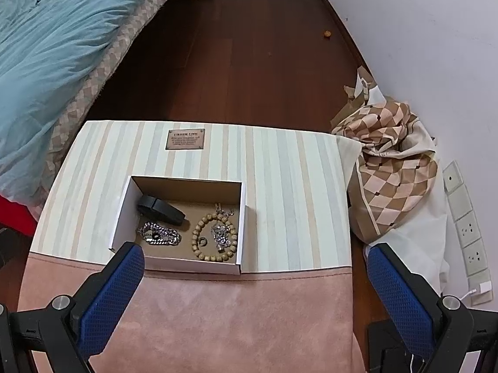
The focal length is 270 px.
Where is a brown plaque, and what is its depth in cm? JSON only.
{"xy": [180, 140], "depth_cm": 51.0}
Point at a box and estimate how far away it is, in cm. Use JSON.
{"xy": [197, 199], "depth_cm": 42.5}
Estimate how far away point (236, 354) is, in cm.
30.8
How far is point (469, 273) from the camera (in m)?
0.549
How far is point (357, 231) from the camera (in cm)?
79.2
